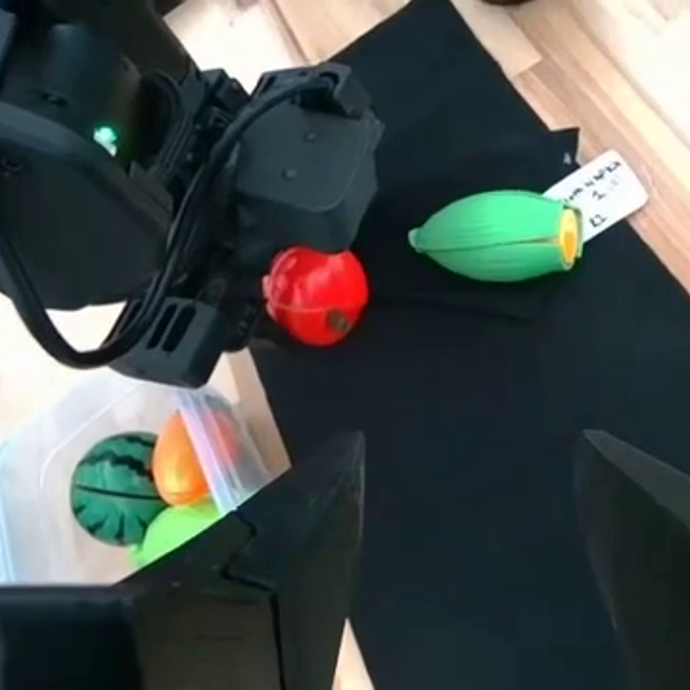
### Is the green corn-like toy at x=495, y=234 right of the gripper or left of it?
right

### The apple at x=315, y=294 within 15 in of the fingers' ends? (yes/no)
yes

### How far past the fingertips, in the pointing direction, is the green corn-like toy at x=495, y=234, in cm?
about 22.1 cm

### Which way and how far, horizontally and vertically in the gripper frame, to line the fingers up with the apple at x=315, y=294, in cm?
left 6.6 cm and down 3.5 cm

